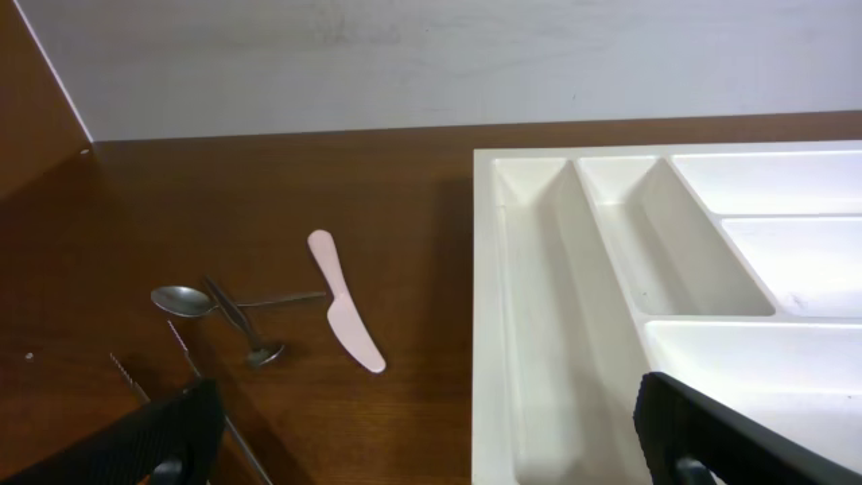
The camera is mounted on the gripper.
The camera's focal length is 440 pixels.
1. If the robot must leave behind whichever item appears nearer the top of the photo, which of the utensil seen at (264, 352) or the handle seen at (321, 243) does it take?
the utensil
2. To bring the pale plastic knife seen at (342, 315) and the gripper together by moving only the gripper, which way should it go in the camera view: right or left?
left
